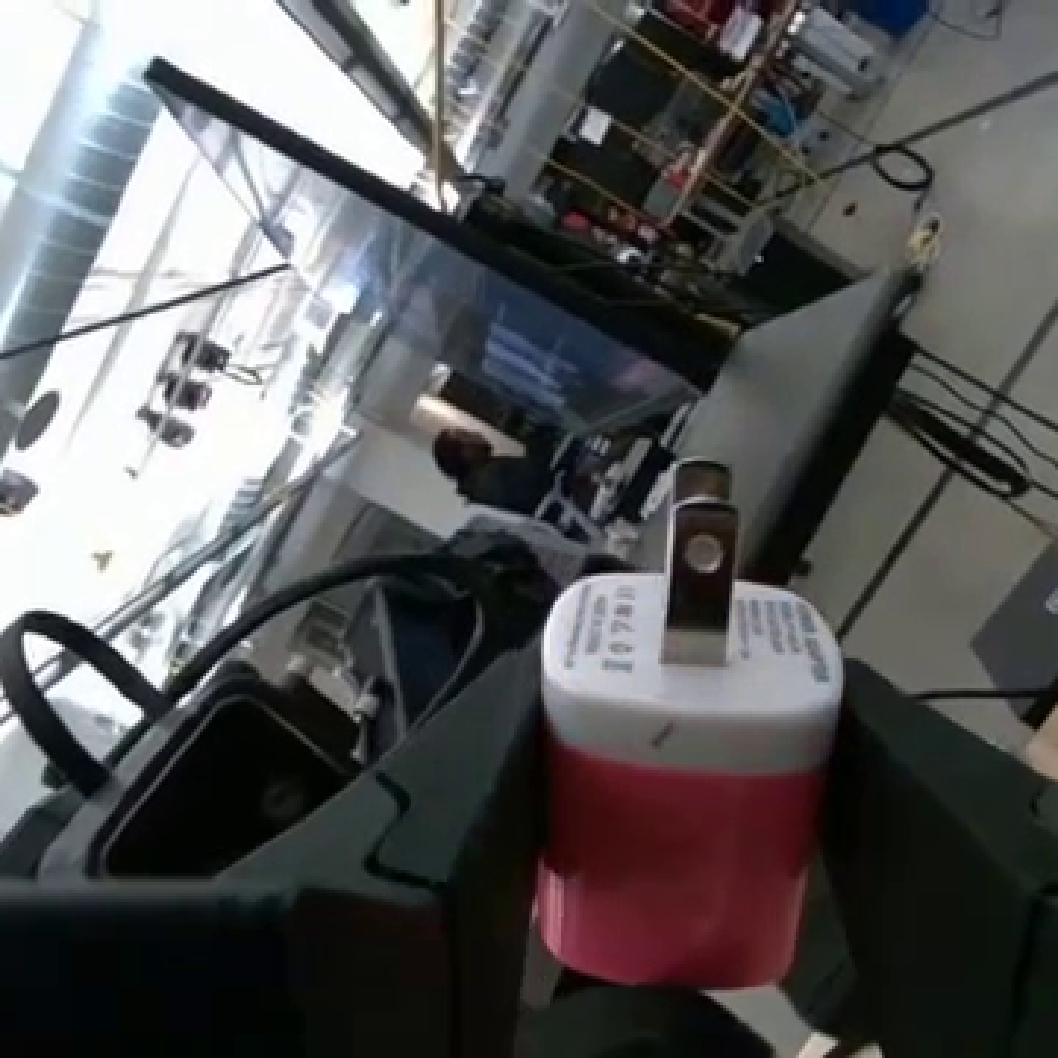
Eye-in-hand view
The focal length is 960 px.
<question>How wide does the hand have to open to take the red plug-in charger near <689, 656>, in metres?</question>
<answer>Around 0.026 m</answer>
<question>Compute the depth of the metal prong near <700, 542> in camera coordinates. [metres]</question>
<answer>Around 0.088 m</answer>
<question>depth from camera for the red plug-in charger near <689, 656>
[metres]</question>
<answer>Around 0.090 m</answer>
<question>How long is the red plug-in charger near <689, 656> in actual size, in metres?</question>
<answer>Around 0.053 m</answer>
